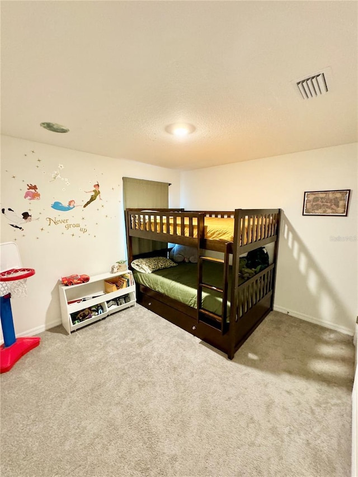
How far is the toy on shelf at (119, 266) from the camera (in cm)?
311.5
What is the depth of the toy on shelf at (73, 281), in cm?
257.8
